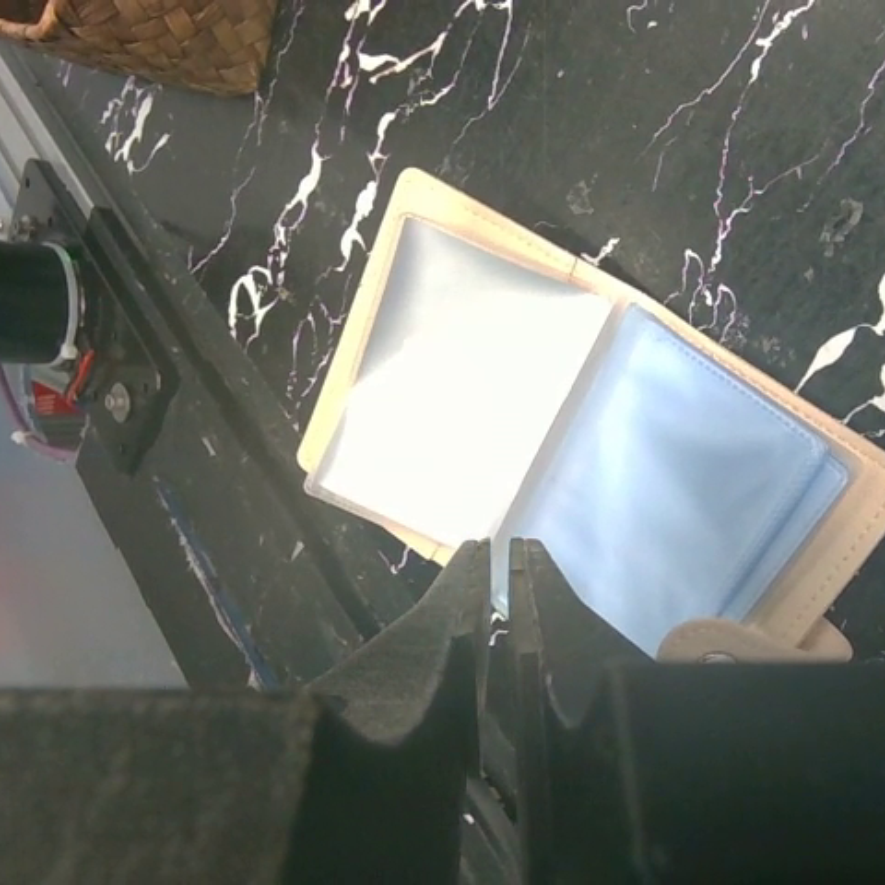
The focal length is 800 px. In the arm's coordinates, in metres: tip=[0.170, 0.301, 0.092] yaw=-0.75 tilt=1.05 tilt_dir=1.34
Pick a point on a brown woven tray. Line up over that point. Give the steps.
Brown woven tray: at (188, 45)
Where the gripper would land: (657, 513)
Gap right in the image ~ -0.175 m
Gap up in the image ~ 0.163 m
Image right, in the arm's axes = (cos(yaw), sin(yaw)) = (cos(-0.75), sin(-0.75)) = (0.732, -0.682)
Image up, in the arm's axes = (-sin(yaw), cos(yaw)) = (0.682, 0.732)
Move = gap right * image right + gap up * image up = -0.175 * (0.732, -0.682) + 0.163 * (0.682, 0.732) = (-0.017, 0.239) m
Goal = tip + move = (0.170, 0.301) + (-0.017, 0.239) = (0.153, 0.540) m
Length of the move = sqrt((-0.017)**2 + 0.239**2) = 0.240 m
Lined up before the move (within 0.02 m)? 0.240 >= 0.02, so no
